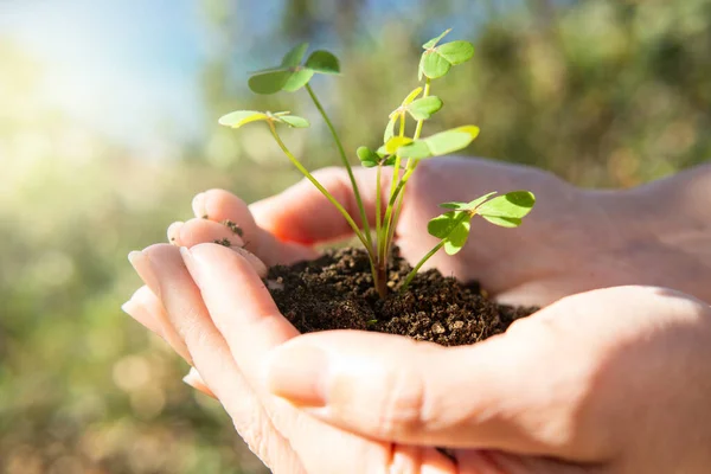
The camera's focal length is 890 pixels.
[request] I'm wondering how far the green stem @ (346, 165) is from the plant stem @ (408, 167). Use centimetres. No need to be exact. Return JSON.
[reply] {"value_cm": 2}
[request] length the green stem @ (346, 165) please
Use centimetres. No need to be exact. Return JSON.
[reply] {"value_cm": 6}
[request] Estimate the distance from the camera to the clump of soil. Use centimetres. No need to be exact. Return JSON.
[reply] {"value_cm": 29}
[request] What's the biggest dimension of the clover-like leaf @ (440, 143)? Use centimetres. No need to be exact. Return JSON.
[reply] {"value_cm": 2}
